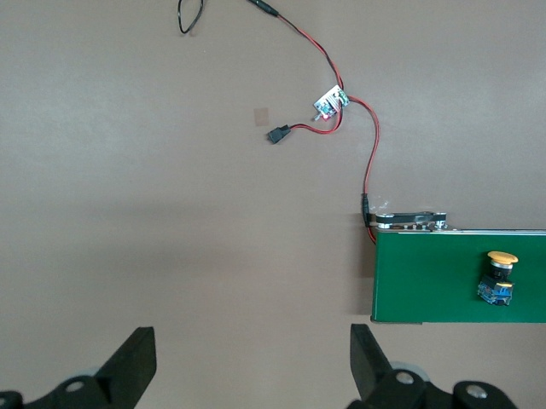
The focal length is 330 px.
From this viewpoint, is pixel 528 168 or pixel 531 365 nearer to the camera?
pixel 528 168

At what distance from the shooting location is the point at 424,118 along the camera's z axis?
1.807 ft

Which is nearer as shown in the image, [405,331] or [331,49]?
[331,49]

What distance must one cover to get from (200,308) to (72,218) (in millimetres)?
280

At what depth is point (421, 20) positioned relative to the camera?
20.73 inches

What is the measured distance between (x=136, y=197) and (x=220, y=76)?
25.4 centimetres

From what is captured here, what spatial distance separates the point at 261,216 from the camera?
1.909 ft

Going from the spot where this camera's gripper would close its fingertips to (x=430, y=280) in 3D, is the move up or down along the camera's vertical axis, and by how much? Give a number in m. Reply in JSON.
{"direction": "down", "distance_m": 0.054}

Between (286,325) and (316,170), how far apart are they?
0.29 meters

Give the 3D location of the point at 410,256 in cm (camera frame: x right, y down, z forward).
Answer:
(21.3, 7.6, 52.0)

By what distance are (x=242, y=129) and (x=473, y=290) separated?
459 mm

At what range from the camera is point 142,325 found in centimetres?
61.8

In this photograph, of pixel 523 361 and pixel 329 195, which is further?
pixel 523 361

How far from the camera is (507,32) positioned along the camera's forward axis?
1.731ft

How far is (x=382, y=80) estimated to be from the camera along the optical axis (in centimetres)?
54.2

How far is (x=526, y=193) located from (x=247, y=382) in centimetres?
61.2

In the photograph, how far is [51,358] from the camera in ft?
2.07

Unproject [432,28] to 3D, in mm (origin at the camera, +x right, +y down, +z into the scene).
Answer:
(254, -290, 528)

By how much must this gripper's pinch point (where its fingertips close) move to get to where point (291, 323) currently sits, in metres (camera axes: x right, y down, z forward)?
(0.039, 0.152, 0.449)

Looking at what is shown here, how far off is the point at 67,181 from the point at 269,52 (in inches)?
16.23

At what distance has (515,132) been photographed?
0.55 metres

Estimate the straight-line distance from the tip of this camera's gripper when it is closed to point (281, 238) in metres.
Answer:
0.42

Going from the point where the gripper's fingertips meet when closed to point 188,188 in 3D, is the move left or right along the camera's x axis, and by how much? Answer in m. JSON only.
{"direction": "left", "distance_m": 0.141}

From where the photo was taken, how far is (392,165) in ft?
1.85

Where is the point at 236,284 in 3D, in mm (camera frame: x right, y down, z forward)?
(-71, 139, 603)
